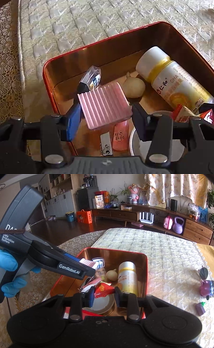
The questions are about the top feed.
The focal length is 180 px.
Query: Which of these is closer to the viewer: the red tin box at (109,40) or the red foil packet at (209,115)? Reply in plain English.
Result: Out of the red tin box at (109,40) and the red foil packet at (209,115), closest to the camera is the red foil packet.
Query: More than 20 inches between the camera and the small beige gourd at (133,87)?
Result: no
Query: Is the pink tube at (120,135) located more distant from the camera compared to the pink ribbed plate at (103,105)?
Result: yes
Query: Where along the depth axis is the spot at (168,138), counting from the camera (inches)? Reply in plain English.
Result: Relative to the camera, the spot at (168,138) sits at a depth of 3.2 inches.
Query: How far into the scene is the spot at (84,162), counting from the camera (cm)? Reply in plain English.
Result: The spot at (84,162) lies at roughly 6.2 centimetres from the camera.
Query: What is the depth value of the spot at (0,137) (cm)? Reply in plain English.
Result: From where the picture was taken, the spot at (0,137) is about 7.3 centimetres away.
